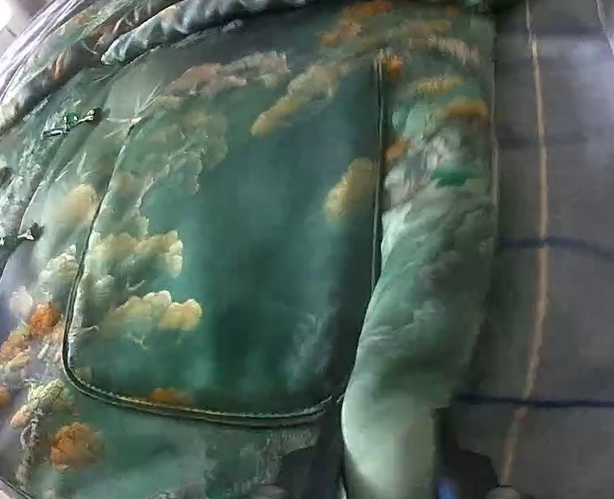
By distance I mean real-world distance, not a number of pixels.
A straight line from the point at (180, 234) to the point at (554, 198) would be 5.6 inches long.
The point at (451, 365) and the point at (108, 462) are 4.7 inches apart.
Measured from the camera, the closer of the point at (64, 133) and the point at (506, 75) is the point at (506, 75).
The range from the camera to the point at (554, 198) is 5.4 inches.
